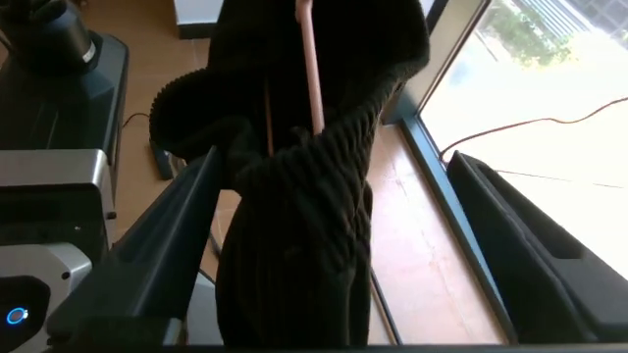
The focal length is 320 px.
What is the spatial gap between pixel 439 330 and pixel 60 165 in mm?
1207

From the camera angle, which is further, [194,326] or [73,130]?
[194,326]

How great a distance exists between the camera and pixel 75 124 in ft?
1.336

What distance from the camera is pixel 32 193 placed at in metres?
0.360

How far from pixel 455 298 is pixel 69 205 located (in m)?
1.252

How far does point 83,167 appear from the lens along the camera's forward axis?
38.0cm

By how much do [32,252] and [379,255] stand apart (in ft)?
3.563

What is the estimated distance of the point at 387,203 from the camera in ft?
4.470

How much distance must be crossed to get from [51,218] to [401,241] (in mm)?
1155

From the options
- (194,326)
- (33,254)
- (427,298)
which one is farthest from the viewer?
(427,298)

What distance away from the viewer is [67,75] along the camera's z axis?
43.6 centimetres

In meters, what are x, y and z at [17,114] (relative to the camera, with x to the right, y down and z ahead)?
(-0.376, -0.079, 0.399)

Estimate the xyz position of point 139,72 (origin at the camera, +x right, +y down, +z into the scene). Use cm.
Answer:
(-87.4, -53.1, 159.9)

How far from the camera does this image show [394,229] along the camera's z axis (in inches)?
51.27

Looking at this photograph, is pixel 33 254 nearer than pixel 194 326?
Yes

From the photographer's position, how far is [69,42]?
0.412 meters

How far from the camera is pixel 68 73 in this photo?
436 millimetres

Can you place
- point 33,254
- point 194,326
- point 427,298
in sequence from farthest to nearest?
1. point 427,298
2. point 194,326
3. point 33,254

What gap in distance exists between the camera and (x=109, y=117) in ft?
1.394

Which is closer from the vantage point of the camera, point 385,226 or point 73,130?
point 73,130

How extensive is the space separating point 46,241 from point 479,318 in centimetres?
131.8

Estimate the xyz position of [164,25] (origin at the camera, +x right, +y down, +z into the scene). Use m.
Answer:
(-0.844, -0.869, 1.799)

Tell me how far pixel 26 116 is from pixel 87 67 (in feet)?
0.337
